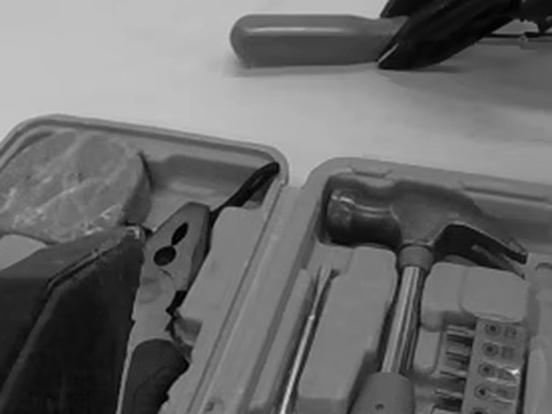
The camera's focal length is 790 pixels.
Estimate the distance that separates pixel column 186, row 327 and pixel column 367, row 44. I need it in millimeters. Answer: About 170 mm.
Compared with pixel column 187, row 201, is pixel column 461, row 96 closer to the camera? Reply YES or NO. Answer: NO.
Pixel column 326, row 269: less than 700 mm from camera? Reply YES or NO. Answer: YES.
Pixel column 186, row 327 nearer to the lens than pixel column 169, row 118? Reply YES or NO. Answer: YES.
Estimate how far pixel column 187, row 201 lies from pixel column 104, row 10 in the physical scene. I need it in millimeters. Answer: About 174 mm.
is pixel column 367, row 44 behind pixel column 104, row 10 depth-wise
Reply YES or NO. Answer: NO.
